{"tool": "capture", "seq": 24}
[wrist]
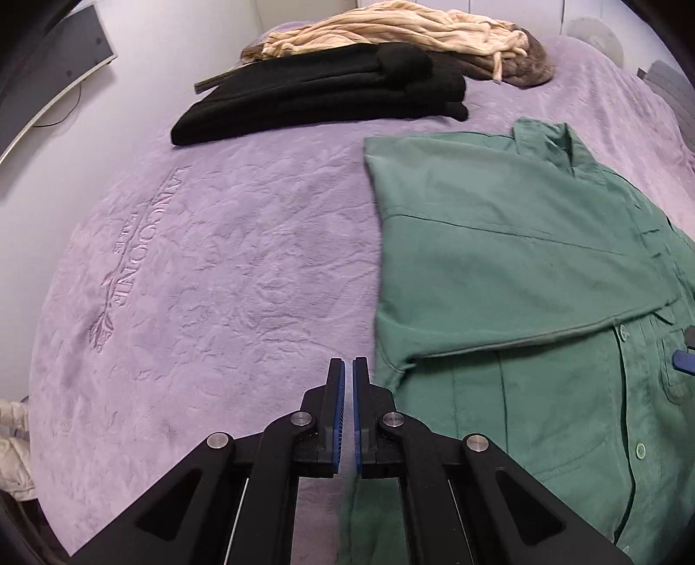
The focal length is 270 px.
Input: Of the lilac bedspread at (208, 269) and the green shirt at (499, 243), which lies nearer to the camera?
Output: The green shirt.
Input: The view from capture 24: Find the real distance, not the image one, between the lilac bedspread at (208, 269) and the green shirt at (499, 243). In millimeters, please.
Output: 227 millimetres.
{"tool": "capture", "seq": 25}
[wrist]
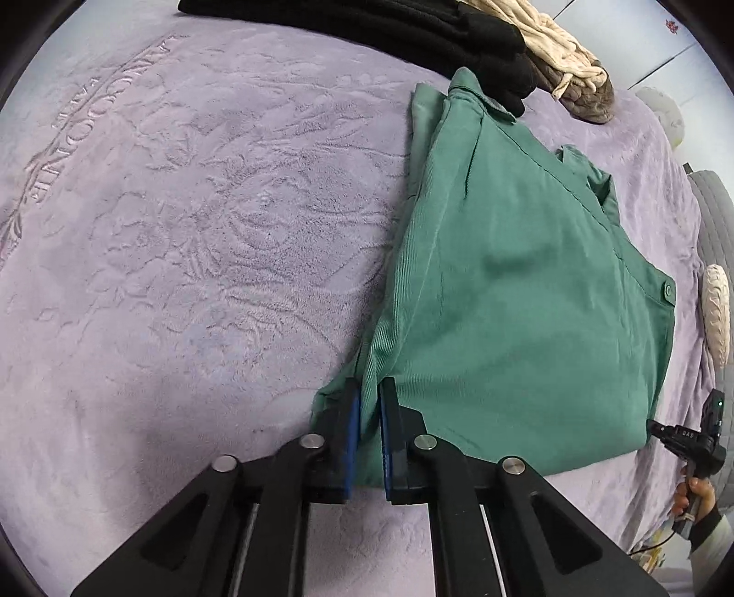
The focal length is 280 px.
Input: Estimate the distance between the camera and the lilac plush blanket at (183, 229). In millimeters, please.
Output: 110 millimetres.
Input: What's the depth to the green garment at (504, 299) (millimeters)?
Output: 146 millimetres.
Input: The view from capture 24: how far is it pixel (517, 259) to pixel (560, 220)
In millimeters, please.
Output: 91 millimetres.
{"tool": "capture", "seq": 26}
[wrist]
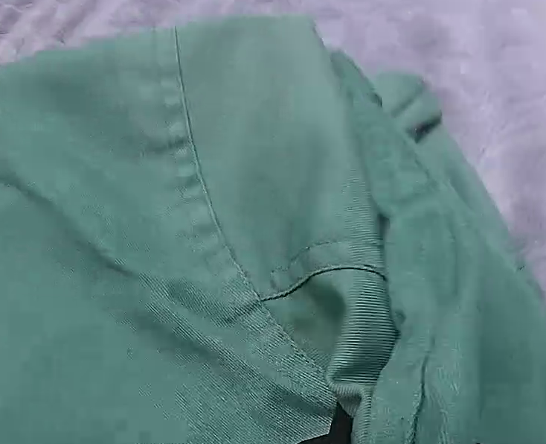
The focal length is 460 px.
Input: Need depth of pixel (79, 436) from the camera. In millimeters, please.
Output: 130 millimetres.
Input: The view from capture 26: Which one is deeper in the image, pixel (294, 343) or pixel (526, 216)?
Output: Pixel (526, 216).
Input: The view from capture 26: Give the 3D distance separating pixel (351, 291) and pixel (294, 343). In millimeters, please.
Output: 24 millimetres.
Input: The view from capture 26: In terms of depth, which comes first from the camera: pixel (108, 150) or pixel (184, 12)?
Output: Pixel (108, 150).
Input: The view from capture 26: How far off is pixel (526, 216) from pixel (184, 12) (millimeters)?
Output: 210 millimetres.
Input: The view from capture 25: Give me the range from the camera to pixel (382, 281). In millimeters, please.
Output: 140 millimetres.
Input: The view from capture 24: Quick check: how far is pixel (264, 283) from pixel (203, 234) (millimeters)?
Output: 93 millimetres.
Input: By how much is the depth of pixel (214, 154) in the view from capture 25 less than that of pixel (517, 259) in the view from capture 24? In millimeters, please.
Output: 47 millimetres.
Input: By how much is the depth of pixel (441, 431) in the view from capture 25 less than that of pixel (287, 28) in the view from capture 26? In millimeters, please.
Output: 37 millimetres.
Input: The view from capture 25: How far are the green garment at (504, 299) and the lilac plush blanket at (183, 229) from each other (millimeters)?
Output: 172 millimetres.
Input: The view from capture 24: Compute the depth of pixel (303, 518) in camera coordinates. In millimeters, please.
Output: 117 millimetres.
